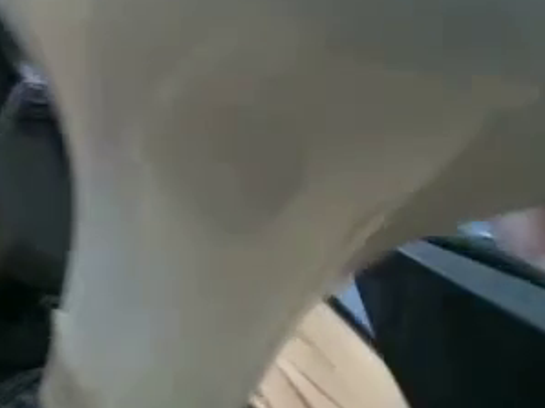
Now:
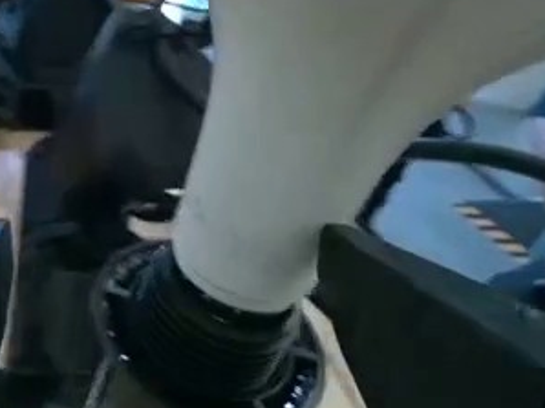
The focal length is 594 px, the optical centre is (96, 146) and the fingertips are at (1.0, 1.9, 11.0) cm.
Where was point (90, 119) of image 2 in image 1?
out of view
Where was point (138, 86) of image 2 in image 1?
[44, 171]
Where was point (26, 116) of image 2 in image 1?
out of view
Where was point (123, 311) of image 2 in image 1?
out of view
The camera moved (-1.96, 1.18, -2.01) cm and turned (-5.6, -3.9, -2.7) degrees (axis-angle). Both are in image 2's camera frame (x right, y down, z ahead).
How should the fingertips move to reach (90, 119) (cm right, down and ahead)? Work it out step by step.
In image 1: out of view, so can't triangulate
Depth ~ 22.0 cm
Right of the camera = (x - centre x) * depth / focal length = (90 - 96) * 22.0 / 594 = -0.2 cm
Down from the camera = (y - centre y) * depth / focal length = (119 - 146) * 22.0 / 594 = -1.0 cm
From the fingertips = (right, down, depth) - fingertips = (-0.2, -1.0, 22.0) - (1.0, 1.9, 11.0) = (-1.2, -2.9, 11.0) cm
Is that point where the fingertips would close? no
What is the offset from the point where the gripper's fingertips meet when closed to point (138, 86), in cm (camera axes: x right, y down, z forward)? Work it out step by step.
In image 1: (44, 171)
Lens distortion: small
Corrected for the turn = (44, 171) rotated by (5.6, 3.9, 2.7) degrees = (85, 111)
Shift in x = 85 - 138 = -53 px
Pixels from centre = 85 - 96 = -11 px
Depth = (focal length * move right - pixels from centre * move ahead) / shift = (594 * (-1.96) - (-11) * (-2.01)) / (-53) = (-1164.24 - 22.11) / (-53) = -1186.35 / (-53) = 22.4 cm
Right of the camera = (x - centre x) * depth / focal length = (138 - 96) * 22.4 / 594 = 1.6 cm
Down from the camera = (y - centre y) * depth / focal length = (86 - 146) * 22.4 / 594 = -2.3 cm
From the fingertips = (right, down, depth) - fingertips = (1.6, -2.3, 22.4) - (1.0, 1.9, 11.0) = (0.6, -4.2, 11.4) cm
Is that point where the fingertips would close? no
